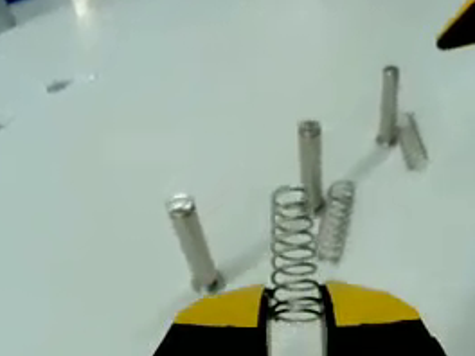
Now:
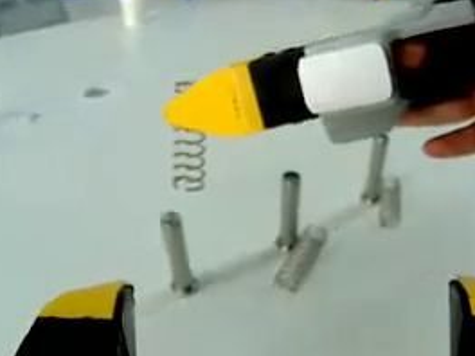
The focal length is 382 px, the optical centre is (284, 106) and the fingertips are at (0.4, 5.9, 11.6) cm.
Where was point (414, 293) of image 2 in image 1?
[467, 234]
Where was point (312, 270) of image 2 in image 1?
[349, 233]
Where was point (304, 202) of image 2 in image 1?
[325, 156]
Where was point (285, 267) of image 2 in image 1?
[319, 235]
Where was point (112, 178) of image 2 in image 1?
[96, 172]
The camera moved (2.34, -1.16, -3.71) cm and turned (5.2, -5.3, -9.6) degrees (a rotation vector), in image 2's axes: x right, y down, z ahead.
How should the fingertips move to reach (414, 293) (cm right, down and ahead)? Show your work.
Same point in image 1: (467, 234)
Lens distortion: noticeable, but triangulation still works here
Corrected for the turn = (467, 234) rotated by (-5.2, 5.3, 9.6) degrees = (491, 316)
Parallax in x = 491 − 414 = 77 px
Pixels from centre = 491 − 284 = 207 px
Depth = (focal length × move right − pixels from centre × move ahead) ÷ parallax = (382 × 2.34 − 207 × (-3.71)) ÷ 77 = (893.88 − (-767.97)) ÷ 77 = 1661.85 ÷ 77 = 21.6 cm
Right of the camera ≈ 8.4 cm
Down from the camera ≈ 12.2 cm
Offset = (right, down, depth) − fingertips = (8.4, 12.2, 21.6) − (0.4, 5.9, 11.6) = (8.0, 6.3, 10.0) cm
Between the fingers? no
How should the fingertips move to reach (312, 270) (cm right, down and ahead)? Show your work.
Same point in image 1: (349, 233)
Lens distortion: noticeable, but triangulation still works here
Corrected for the turn = (349, 233) rotated by (-5.2, 5.3, 9.6) degrees = (362, 288)
Parallax in x = 362 − 312 = 50 px
Pixels from centre = 362 − 284 = 78 px
Depth = (focal length × move right − pixels from centre × move ahead) ÷ parallax = (382 × 2.34 − 78 × (-3.71)) ÷ 50 = (893.88 − (-289.38)) ÷ 50 = 1183.26 ÷ 50 = 23.7 cm
Right of the camera ≈ 1.8 cm
Down from the camera ≈ 10.9 cm
Offset = (right, down, depth) − fingertips = (1.8, 10.9, 23.7) − (0.4, 5.9, 11.6) = (1.4, 5.0, 12.1) cm
Between the fingers? no
